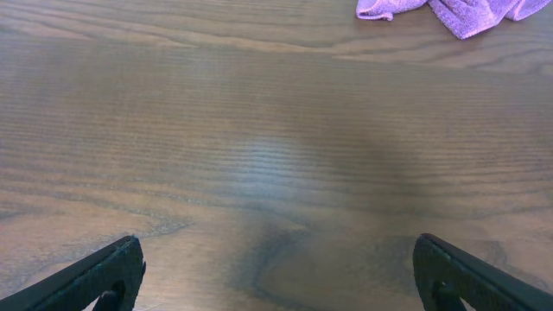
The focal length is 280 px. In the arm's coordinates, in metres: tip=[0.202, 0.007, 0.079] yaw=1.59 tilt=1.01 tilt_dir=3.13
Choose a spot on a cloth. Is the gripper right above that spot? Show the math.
Cloth: pixel (469, 16)
Going straight down, the gripper lands at: (266, 292)
Offset right in the image ≈ 0.219 m
Offset up in the image ≈ 0.274 m
Image right, in the arm's axes = (cos(yaw), sin(yaw)) = (cos(1.59), sin(1.59)) = (-0.019, 1.000)
Image up, in the arm's axes = (-sin(yaw), cos(yaw)) = (-1.000, -0.019)
Move = offset right × image right + offset up × image up = 0.219 × (-0.019, 1.000) + 0.274 × (-1.000, -0.019) = (-0.278, 0.214) m
New position = tip + move = (0.202, 0.007) + (-0.278, 0.214) = (-0.076, 0.221) m
Length of the move = √((-0.278)² + 0.214²) = 0.351 m
Lined up (within 0.02 m)? 0.351 ≥ 0.02, so no
